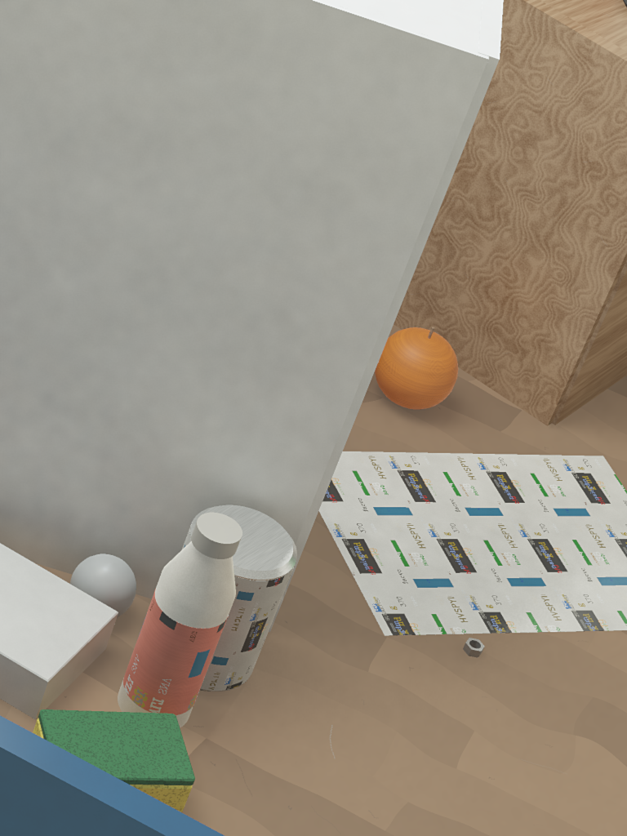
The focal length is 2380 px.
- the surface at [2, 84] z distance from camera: 1.5 meters
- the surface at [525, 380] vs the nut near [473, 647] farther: the surface at [525, 380]
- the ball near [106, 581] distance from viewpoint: 1.6 meters
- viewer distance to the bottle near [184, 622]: 1.5 meters
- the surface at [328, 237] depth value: 1.5 meters
